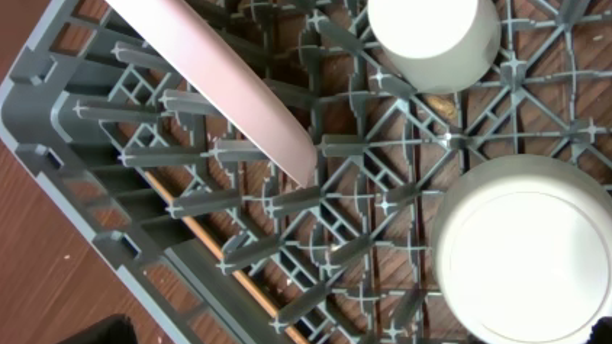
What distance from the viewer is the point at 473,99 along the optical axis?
32.3cm

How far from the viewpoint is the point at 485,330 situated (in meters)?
0.247

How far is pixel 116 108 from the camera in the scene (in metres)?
0.379

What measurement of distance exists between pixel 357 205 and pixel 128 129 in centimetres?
22.7

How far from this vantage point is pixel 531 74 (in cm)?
30.9

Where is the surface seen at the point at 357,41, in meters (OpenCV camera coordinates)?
(0.037, -0.092, 0.329)

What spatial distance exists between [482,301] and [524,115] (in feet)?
0.456

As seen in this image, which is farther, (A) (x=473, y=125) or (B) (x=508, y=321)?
(A) (x=473, y=125)

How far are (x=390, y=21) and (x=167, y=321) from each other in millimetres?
235

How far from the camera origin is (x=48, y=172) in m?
0.369

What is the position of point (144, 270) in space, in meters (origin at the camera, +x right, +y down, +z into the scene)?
(-0.113, 0.070, 0.350)

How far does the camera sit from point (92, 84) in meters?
0.427

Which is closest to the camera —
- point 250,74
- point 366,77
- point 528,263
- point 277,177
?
point 250,74

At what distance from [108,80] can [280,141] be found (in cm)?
27.4

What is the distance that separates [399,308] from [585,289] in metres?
0.125

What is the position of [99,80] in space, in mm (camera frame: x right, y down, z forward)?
(-176, -79, 428)

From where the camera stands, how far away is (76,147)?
0.417 m

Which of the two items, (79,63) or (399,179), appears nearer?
(399,179)

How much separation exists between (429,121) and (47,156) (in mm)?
296

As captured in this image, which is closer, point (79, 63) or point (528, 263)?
point (528, 263)

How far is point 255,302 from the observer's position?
15.08 inches

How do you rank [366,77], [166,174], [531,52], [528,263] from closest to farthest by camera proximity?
[528,263]
[531,52]
[366,77]
[166,174]

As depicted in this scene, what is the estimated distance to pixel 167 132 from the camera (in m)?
0.430
